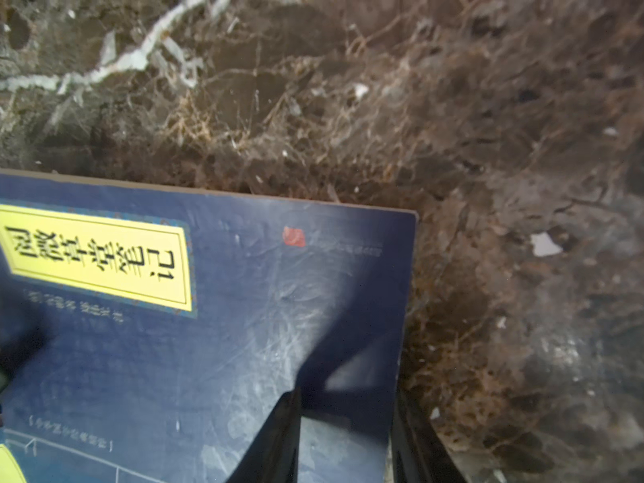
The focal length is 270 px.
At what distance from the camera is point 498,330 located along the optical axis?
0.078 meters

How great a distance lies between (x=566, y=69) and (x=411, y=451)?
9.7cm

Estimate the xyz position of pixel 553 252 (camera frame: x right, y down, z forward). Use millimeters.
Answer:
(64, 3, 71)

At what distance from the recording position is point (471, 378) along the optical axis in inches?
3.27

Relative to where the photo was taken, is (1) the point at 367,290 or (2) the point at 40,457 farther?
(2) the point at 40,457

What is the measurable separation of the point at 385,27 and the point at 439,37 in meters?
0.016

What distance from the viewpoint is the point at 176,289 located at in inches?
4.09

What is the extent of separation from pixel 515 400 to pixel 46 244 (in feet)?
0.596

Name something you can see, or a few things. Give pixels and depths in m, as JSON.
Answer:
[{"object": "book", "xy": [211, 334], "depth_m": 0.103}]

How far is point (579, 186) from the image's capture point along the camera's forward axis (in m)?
0.067

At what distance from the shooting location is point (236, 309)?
0.097 m

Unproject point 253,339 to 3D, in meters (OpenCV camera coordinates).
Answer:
(-0.024, 0.033, 0.097)

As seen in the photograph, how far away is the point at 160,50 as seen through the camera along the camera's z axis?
0.364 ft

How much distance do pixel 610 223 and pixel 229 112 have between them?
12.2 centimetres

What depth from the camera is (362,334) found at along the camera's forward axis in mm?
85

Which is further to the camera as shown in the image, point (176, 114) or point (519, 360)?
point (176, 114)

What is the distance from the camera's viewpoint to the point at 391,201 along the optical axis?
0.085 meters

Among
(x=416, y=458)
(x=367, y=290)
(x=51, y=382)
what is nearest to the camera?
(x=416, y=458)
